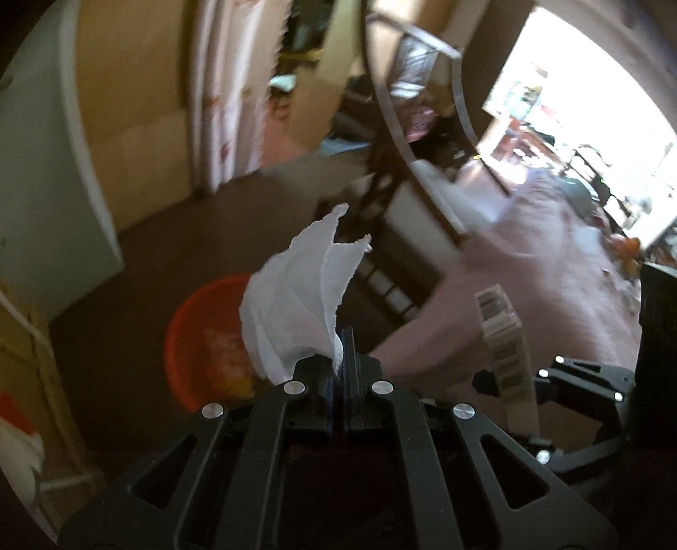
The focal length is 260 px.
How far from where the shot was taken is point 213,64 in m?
0.761

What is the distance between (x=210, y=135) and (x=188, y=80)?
33.4 cm

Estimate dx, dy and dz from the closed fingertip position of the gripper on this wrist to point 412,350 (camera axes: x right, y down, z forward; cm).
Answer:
(8.7, 5.9, 16.0)

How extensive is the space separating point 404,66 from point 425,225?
1.450 feet

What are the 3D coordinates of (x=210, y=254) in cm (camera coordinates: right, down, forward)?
(-55.2, -7.1, 102.0)

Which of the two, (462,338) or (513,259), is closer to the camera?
(513,259)

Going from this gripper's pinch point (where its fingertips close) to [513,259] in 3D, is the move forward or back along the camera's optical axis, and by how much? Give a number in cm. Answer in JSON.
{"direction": "forward", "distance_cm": 8.7}

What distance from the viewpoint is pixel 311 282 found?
0.089 m

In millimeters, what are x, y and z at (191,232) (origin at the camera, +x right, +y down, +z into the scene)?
(-685, -175, 1066)

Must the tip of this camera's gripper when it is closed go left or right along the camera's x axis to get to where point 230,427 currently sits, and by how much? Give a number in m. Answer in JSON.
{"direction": "left", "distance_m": 0.031}

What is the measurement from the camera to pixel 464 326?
0.240 m

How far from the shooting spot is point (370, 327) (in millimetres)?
970

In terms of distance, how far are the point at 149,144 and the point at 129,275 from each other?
607 millimetres

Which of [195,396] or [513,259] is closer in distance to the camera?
[513,259]

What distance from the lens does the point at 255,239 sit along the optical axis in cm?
114.4

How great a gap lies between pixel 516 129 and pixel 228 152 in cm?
387.1

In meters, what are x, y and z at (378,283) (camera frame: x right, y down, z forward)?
(0.109, 0.036, 0.713)

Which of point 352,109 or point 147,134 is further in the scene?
point 352,109

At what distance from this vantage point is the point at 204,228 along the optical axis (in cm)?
110.7

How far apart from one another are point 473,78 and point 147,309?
2.835m

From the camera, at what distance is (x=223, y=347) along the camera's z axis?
0.338m

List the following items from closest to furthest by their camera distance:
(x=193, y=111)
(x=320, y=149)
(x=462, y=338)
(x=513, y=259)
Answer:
1. (x=513, y=259)
2. (x=462, y=338)
3. (x=193, y=111)
4. (x=320, y=149)

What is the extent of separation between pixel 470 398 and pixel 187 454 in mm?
297

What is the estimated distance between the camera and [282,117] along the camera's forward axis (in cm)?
224.9

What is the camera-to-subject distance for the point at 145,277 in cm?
83.8

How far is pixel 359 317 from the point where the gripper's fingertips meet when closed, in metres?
0.871

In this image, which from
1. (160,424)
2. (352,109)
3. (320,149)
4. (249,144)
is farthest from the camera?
(320,149)
